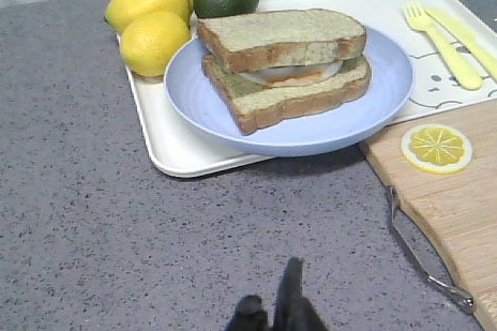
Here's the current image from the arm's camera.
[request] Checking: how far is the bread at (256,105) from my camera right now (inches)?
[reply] Looks like 17.6 in.
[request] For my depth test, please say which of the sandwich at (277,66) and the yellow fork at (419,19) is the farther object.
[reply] It's the yellow fork.
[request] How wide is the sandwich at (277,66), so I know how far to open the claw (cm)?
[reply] Best guess: 14.8 cm.
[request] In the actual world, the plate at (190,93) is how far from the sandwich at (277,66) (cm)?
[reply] Straight line: 8.8 cm.
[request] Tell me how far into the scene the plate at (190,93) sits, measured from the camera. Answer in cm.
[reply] It's 49.1 cm away.
